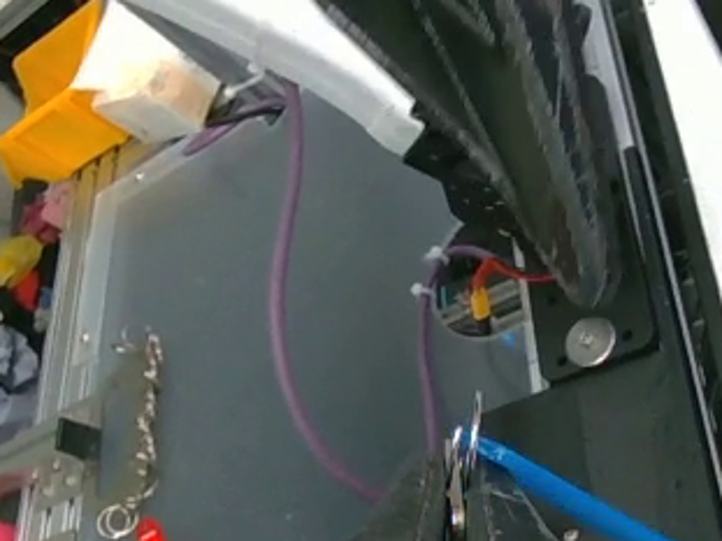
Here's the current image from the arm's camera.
[INFO] the point at (516, 66) distance from lens (cm): 12.1
[INFO] the point at (551, 12) distance from lens (cm): 11.7
[INFO] the point at (196, 126) distance from lens (cm): 87.3
[INFO] the point at (551, 414) distance from lens (cm): 49.5
[INFO] the point at (291, 219) distance from lens (cm): 72.1
[INFO] the point at (616, 381) distance from lens (cm): 47.8
[INFO] measured depth of the point at (609, 379) (cm): 48.1
[INFO] straight-line distance the point at (291, 219) to the point at (551, 414) (cm): 29.9
